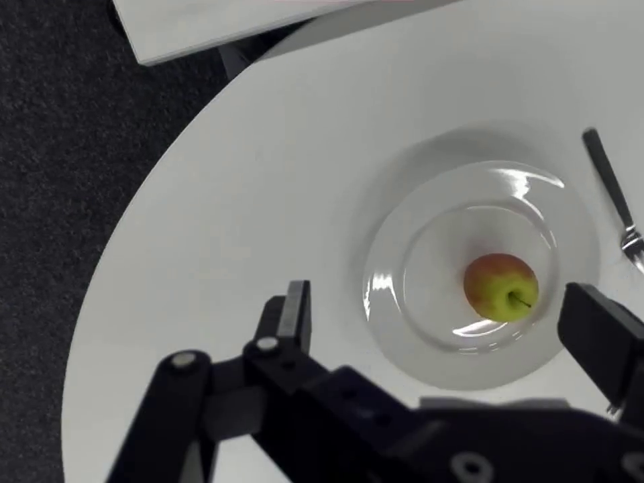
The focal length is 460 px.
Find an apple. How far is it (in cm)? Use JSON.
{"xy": [500, 288], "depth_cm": 42.2}
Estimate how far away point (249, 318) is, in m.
0.48
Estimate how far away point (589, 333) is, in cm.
14.1
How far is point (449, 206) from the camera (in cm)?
45.6
